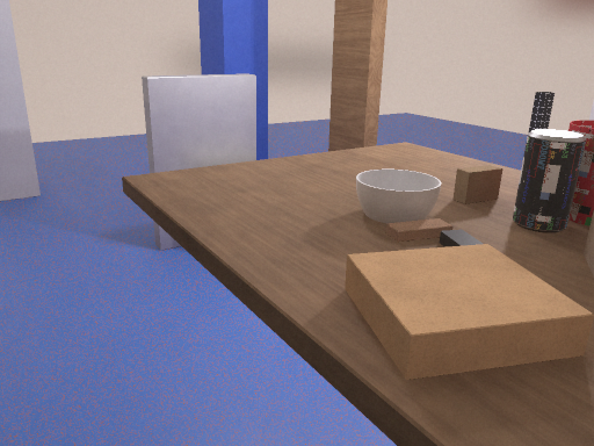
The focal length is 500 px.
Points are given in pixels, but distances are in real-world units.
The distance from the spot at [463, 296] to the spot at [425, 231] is 21.8 centimetres.
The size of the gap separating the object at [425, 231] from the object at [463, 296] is 10.4 centimetres.
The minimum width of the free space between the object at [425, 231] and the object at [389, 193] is 1.2 centimetres.
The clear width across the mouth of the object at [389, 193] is 10.8 centimetres.
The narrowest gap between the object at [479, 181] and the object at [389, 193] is 6.8 centimetres.
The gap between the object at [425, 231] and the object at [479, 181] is 12.1 centimetres.
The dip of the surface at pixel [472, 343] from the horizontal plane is 90 deg.
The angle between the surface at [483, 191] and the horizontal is 90 deg.
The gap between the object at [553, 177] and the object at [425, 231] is 10.5 centimetres.
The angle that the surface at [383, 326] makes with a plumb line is 0 deg.
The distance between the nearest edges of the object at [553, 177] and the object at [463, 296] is 17.4 centimetres.
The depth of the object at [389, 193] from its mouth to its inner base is 4.7 centimetres.
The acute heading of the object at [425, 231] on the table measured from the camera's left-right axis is 18 deg.
